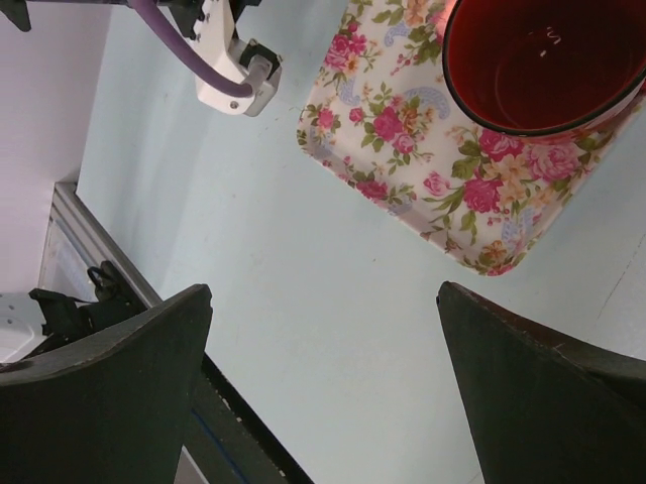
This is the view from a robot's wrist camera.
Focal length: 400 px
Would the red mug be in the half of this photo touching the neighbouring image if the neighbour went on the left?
no
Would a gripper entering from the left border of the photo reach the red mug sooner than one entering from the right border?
no
